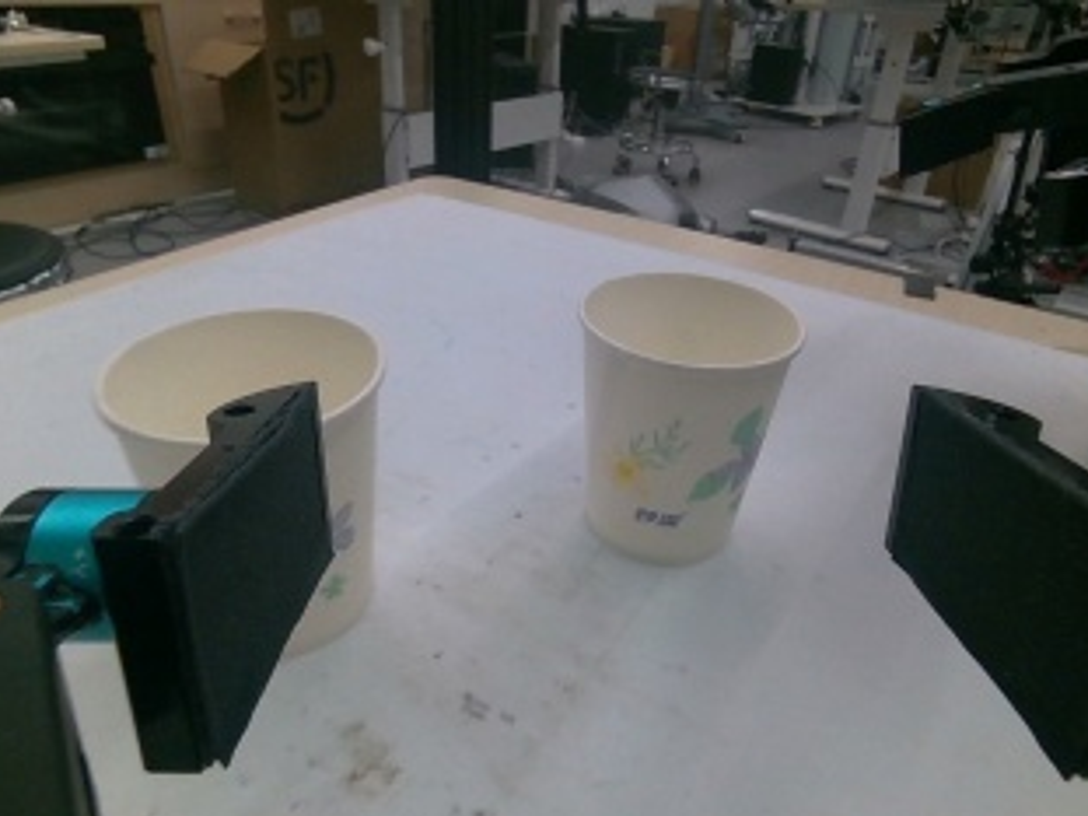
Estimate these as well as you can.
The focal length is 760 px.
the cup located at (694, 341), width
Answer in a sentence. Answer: A grasp on the cup located at (694, 341) requires a jaw opening of about 0.06 m.
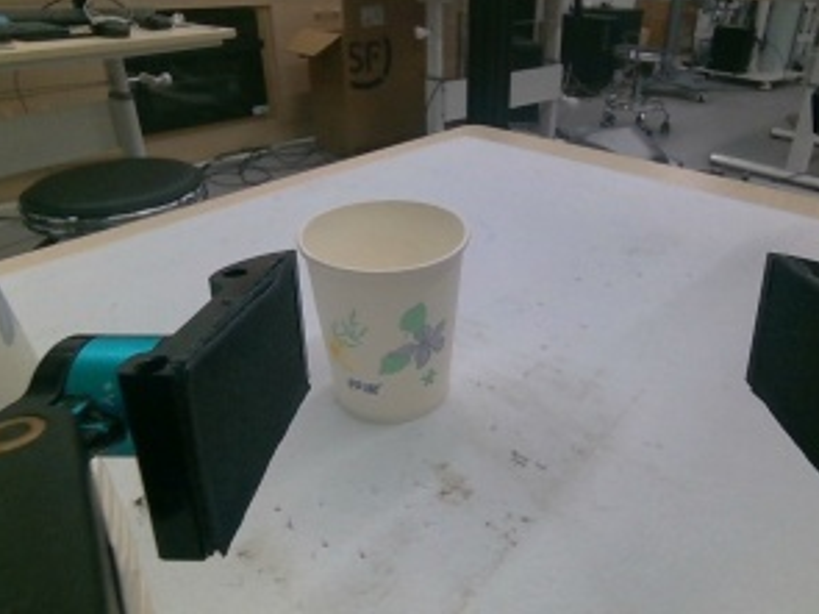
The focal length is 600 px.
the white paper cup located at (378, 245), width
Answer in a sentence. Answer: A grasp on the white paper cup located at (378, 245) requires a jaw opening of about 0.05 m.
